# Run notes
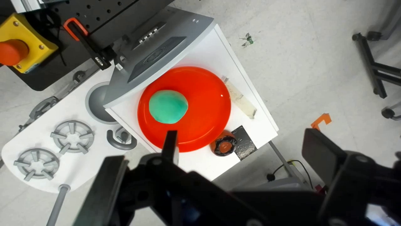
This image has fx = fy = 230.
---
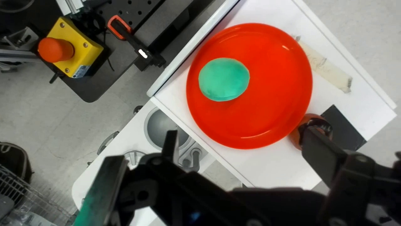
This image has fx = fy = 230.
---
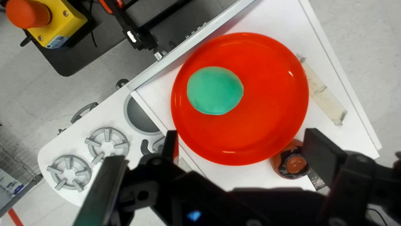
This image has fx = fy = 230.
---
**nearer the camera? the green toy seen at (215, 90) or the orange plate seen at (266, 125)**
green toy

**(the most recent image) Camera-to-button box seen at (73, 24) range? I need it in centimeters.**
34.3

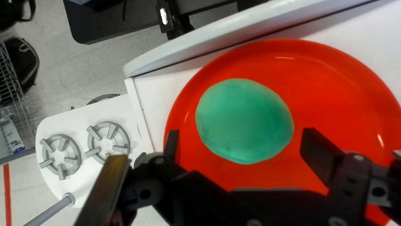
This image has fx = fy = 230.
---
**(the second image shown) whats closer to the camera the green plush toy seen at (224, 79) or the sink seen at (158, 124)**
green plush toy

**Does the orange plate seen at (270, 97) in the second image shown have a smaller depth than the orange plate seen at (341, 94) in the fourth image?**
No

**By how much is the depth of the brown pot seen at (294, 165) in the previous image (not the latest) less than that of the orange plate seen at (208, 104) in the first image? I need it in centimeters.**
13.6

